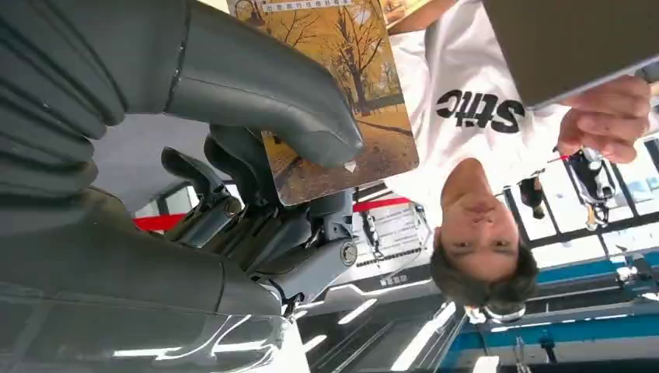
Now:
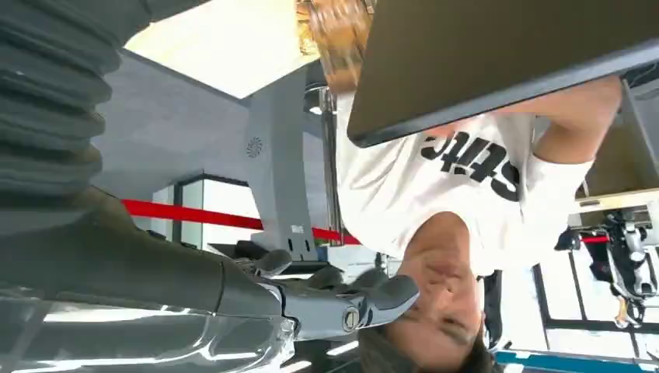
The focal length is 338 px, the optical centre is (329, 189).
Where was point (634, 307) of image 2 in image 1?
[599, 210]
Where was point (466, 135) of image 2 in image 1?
[470, 93]
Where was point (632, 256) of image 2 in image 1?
[591, 166]
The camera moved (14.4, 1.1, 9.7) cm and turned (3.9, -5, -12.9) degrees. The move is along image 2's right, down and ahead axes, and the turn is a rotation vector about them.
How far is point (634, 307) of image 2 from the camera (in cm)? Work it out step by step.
Match in image 1: (599, 210)
Lens distortion: small
Without the rotation = (599, 210) rotated by (-3.9, 5, 12.9) degrees = (639, 305)
Shift in x = 639 - 634 = 5 px, too small to triangulate
Depth ≈ 298.2 cm
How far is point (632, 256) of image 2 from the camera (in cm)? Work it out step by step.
Match in image 1: (591, 166)
Lens distortion: small
Without the rotation = (591, 166) rotated by (-3.9, 5, 12.9) degrees = (638, 255)
Shift in x = 638 - 632 = 6 px, too small to triangulate
Depth ≈ 286.1 cm
